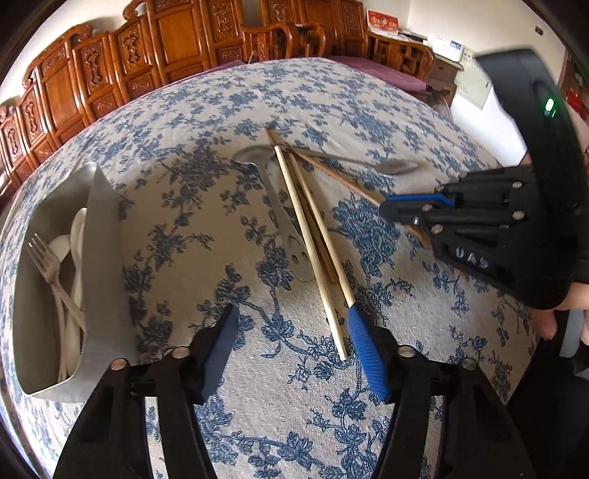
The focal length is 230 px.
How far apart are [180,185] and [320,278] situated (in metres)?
0.160

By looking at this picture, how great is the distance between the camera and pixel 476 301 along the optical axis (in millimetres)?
138

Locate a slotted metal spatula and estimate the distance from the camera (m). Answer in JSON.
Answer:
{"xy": [290, 240], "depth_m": 0.164}

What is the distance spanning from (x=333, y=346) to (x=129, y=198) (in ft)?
0.785

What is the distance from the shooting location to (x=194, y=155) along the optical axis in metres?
0.222

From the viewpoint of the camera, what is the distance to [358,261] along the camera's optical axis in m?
0.156

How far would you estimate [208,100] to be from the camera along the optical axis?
1.033ft

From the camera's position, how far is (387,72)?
0.759m

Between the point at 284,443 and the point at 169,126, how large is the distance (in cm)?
39.1

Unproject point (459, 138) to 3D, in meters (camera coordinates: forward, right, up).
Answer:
(0.278, 0.287, 0.194)

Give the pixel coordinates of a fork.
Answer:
(46,258)

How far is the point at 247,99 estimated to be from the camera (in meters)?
0.305

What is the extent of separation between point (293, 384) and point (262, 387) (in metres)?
0.018

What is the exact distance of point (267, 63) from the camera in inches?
18.28

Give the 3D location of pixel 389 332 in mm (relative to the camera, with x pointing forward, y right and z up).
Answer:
(88, 42, -36)

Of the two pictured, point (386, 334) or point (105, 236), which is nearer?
point (386, 334)

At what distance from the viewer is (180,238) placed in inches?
6.50

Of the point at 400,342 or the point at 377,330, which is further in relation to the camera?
the point at 400,342

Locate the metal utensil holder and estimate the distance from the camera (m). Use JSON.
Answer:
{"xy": [99, 258], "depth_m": 0.114}

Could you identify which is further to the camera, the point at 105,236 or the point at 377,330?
the point at 105,236
